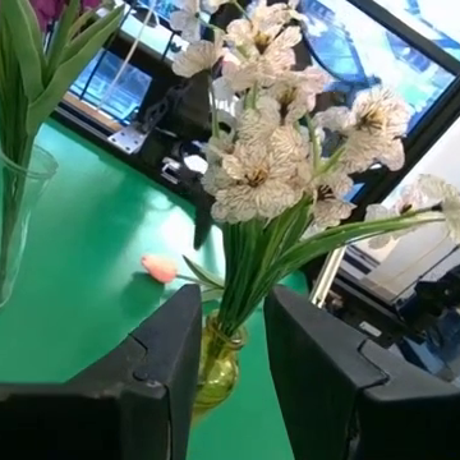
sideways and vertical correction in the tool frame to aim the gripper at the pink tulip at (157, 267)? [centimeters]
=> It's 4.6cm left and 16.8cm down.
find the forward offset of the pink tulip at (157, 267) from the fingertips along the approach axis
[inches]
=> 15.4in.
